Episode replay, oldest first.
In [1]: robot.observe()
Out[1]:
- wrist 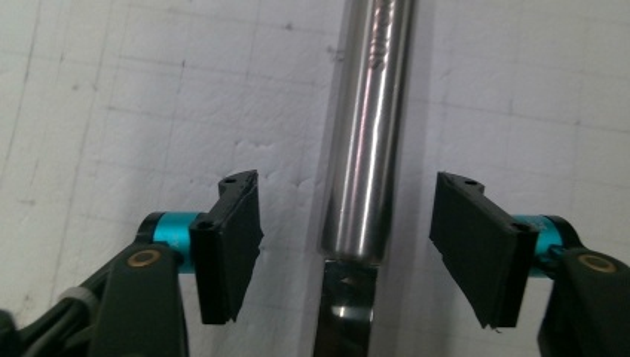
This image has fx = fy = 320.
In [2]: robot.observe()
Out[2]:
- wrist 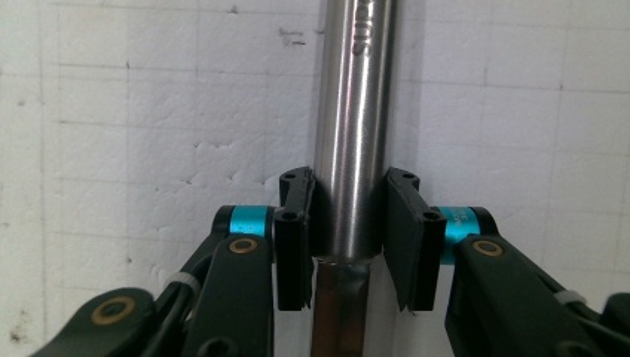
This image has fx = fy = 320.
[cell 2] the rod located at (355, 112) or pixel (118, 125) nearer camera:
the rod located at (355, 112)
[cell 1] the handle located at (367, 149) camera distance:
100 millimeters
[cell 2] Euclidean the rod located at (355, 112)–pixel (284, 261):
42 millimeters
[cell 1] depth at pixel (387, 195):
99 millimeters
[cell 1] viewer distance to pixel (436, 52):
116 millimeters
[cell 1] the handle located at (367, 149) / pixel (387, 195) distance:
15 millimeters
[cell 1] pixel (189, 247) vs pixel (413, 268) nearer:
pixel (189, 247)
